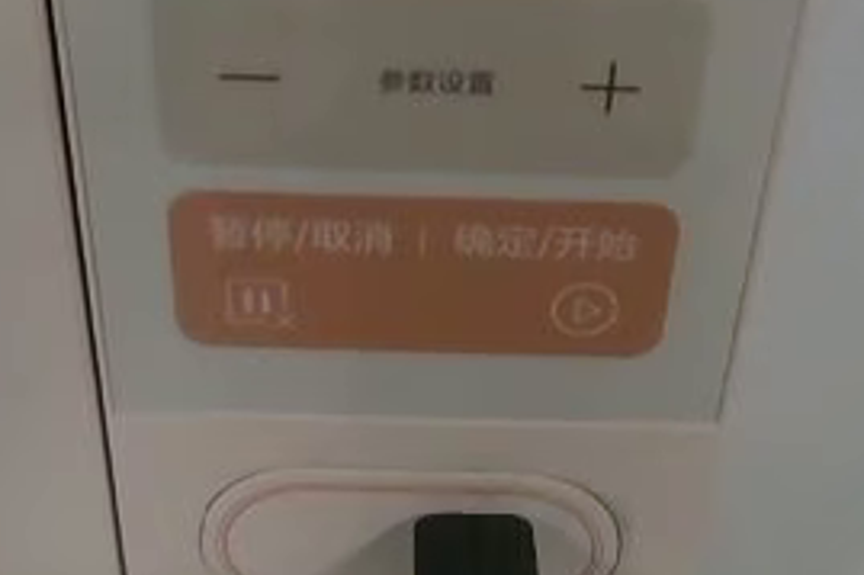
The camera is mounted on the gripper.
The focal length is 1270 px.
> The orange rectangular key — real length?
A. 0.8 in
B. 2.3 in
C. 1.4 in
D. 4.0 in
B
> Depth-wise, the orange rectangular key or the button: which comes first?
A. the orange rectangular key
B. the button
A
